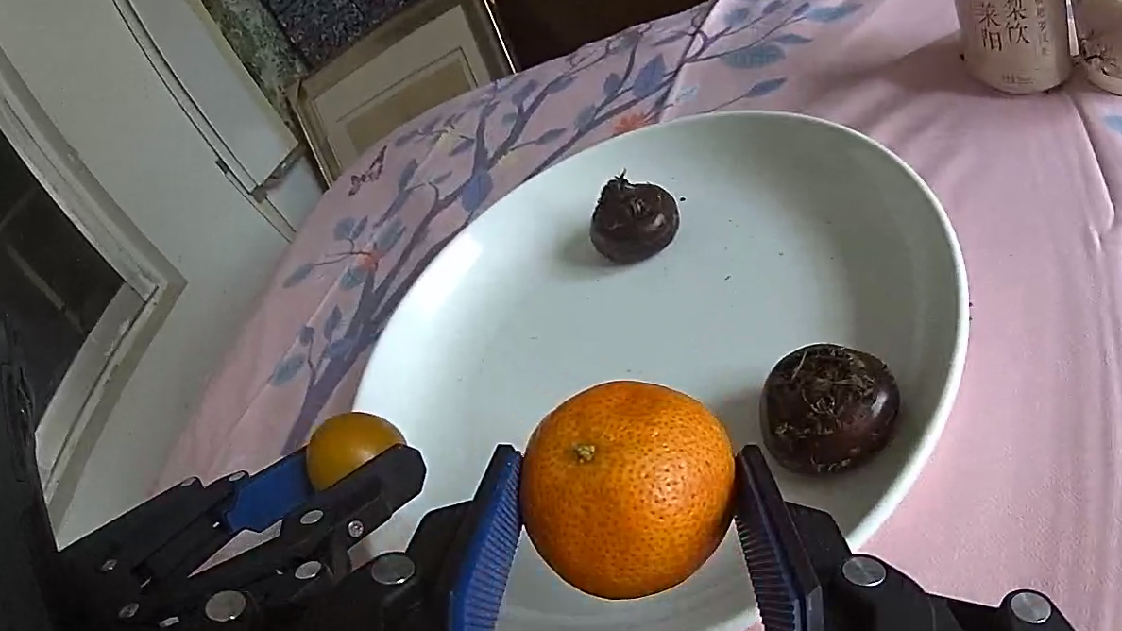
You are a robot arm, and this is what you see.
I'd like to know the width of the dimpled orange. Answer in meters. A rough figure will do.
0.04

Of the can and the dimpled orange, which is a longer way from the camera?
can

Kindly provide the distance between the dimpled orange at x=628, y=502 and the can at x=1006, y=1. Answer in meters. A rough figure will do.
0.28

